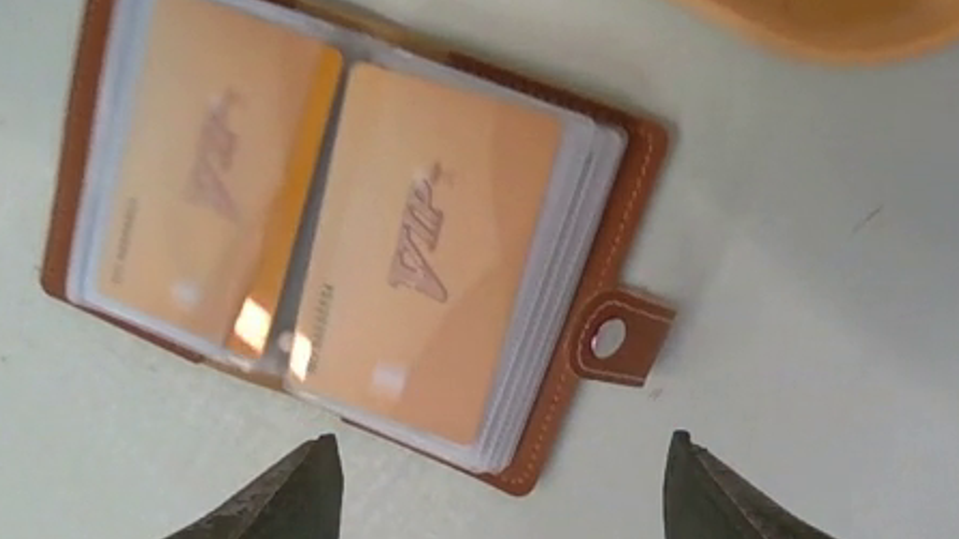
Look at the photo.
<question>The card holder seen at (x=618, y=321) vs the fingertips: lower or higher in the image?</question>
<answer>higher</answer>
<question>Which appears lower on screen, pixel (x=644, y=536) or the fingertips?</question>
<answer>pixel (x=644, y=536)</answer>
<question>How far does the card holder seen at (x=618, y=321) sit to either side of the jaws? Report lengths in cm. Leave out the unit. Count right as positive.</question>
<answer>+2.9</answer>
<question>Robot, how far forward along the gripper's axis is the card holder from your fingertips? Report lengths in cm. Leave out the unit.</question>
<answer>7.0</answer>
